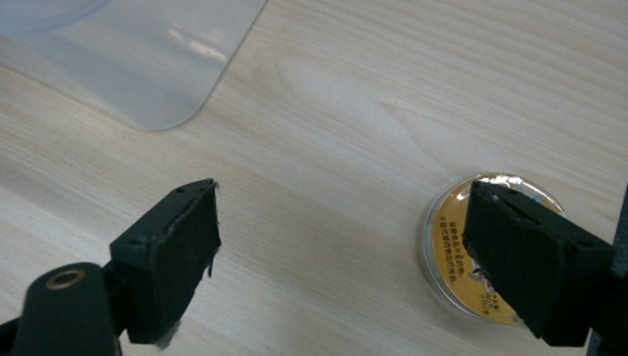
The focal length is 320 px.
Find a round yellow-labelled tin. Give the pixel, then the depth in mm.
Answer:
[452, 245], 149 mm

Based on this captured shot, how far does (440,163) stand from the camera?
0.601 feet

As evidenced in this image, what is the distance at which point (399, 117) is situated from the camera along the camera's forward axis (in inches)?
7.44

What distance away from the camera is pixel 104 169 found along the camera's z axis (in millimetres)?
179

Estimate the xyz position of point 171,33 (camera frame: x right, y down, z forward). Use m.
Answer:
(-0.089, -0.090, 0.200)

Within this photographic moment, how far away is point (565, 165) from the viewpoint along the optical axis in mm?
184

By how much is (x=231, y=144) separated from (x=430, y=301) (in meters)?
0.137

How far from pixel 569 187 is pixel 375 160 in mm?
111

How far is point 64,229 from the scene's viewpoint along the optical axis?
0.563 ft

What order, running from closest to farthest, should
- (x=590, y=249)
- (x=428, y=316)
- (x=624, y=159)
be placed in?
(x=590, y=249) → (x=428, y=316) → (x=624, y=159)

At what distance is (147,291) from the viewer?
0.064 m

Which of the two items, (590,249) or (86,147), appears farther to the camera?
(86,147)

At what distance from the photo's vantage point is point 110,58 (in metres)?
0.195

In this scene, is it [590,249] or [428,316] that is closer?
[590,249]

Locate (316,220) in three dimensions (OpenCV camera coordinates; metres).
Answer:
(0.001, 0.023, 0.175)

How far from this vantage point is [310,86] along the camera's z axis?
193mm

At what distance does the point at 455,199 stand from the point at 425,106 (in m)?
0.065

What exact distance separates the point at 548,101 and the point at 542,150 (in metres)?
0.032
